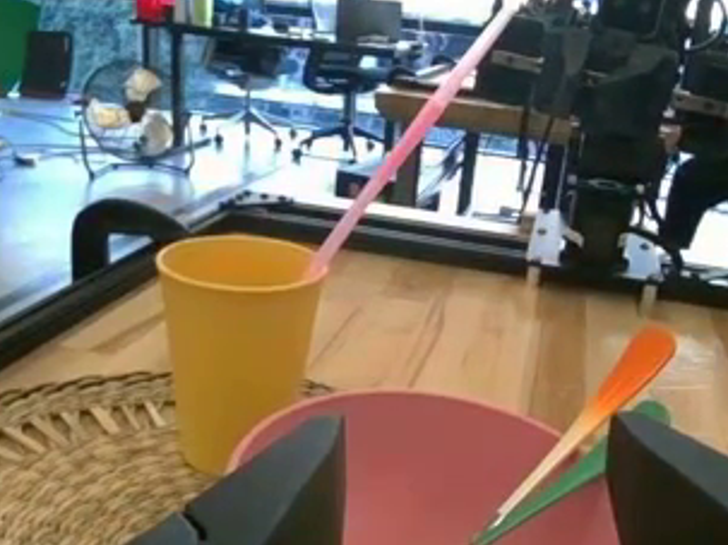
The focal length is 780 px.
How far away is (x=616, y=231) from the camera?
0.710 meters

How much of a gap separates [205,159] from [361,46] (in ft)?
3.564

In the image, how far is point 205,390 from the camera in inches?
14.86

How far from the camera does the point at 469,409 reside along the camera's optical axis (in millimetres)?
334

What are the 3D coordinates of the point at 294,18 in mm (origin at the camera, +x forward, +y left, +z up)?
(4483, 382, 1425)

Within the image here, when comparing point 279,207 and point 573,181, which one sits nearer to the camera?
point 573,181

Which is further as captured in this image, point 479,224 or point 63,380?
point 479,224

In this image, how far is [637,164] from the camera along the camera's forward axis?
0.678 metres

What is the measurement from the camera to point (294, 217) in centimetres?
81.7

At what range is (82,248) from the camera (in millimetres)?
706

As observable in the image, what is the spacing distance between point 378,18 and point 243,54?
794 millimetres

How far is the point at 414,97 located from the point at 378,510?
179.3cm

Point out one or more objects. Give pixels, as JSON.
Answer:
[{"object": "pink straw", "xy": [421, 121]}]

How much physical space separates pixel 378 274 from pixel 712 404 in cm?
31.6

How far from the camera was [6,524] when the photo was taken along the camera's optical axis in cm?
34.8

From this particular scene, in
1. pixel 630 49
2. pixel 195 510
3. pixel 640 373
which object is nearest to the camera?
pixel 195 510

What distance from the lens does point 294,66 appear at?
4.465 meters

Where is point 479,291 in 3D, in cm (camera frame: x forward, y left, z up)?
(69.6, -10.5, -1.8)
